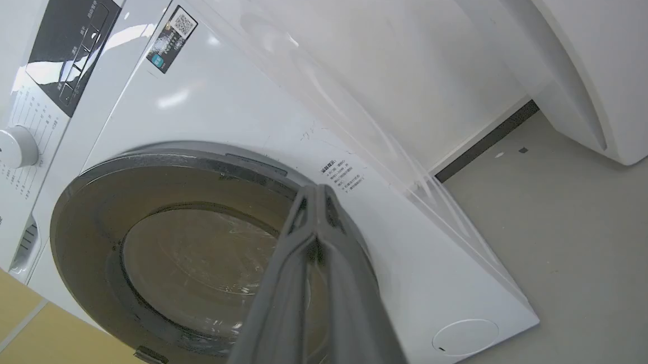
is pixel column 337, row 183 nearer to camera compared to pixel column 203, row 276 yes
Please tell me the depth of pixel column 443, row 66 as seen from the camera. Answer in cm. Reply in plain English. The estimated depth of pixel column 443, row 66 from the camera is 73.0 cm.
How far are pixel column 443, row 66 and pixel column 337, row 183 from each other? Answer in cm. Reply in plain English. The real-world distance between pixel column 443, row 66 and pixel column 337, row 183 is approximately 58.5 cm.
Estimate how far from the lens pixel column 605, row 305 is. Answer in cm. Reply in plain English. In this image, the depth of pixel column 605, row 305 is roughly 43.4 cm.
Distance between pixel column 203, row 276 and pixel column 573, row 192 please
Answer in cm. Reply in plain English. The real-world distance between pixel column 203, row 276 and pixel column 573, row 192 is approximately 77.0 cm.
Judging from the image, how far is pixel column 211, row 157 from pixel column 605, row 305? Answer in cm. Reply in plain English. The estimated distance from pixel column 605, row 305 to pixel column 211, row 157 is 63.2 cm.
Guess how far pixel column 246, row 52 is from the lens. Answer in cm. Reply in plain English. Along the camera's viewing axis, pixel column 246, row 52 is 27.0 cm out.
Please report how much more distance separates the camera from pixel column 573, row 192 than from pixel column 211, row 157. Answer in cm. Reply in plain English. The depth of pixel column 573, row 192 exceeds that of pixel column 211, row 157 by 29.1 cm.
